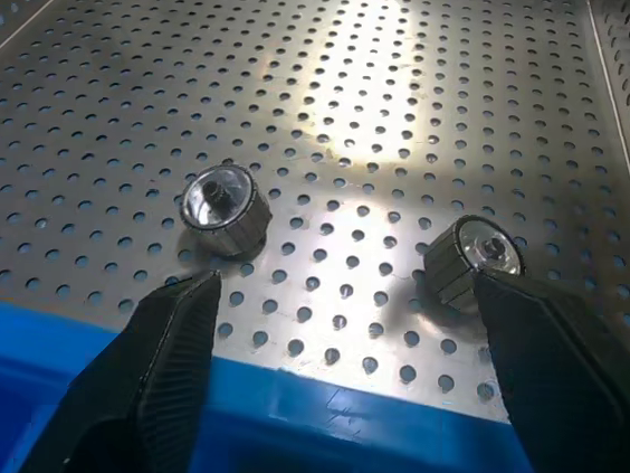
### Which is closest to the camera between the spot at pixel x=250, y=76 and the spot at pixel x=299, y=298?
the spot at pixel x=299, y=298

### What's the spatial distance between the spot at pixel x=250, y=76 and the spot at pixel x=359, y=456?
approx. 23.3 cm

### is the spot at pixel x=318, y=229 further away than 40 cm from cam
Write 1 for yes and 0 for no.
0

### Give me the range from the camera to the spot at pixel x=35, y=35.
approx. 29.2 cm

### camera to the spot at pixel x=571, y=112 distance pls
approx. 26.8 cm

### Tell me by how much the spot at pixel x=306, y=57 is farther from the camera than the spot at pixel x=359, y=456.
approx. 18.6 cm

